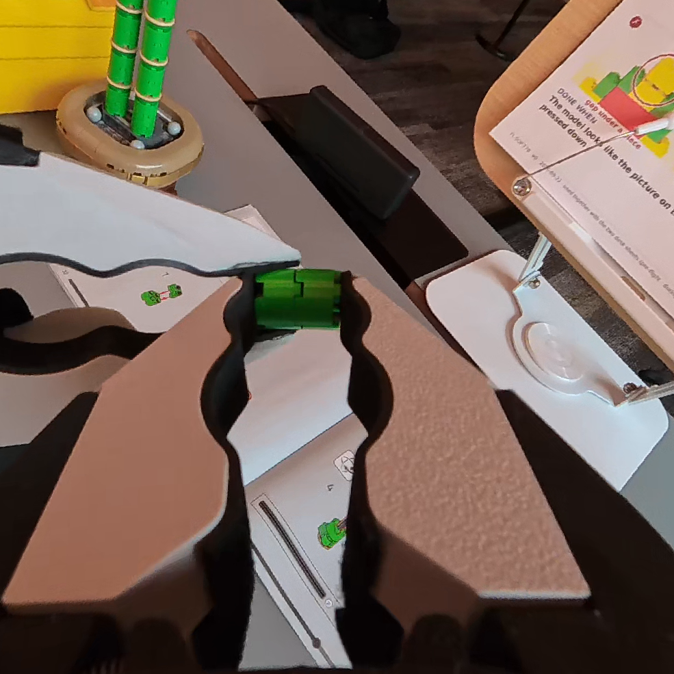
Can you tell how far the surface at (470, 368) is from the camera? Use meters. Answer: 0.102 meters.
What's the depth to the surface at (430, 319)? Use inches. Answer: It's about 19.3 inches away.
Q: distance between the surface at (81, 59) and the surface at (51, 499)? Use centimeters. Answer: Approximately 43.9 centimeters.
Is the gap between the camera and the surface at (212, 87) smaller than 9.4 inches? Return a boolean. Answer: false
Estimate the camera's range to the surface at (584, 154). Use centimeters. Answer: 36.8 centimeters.
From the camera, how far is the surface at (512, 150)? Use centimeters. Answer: Roughly 38.5 centimeters.
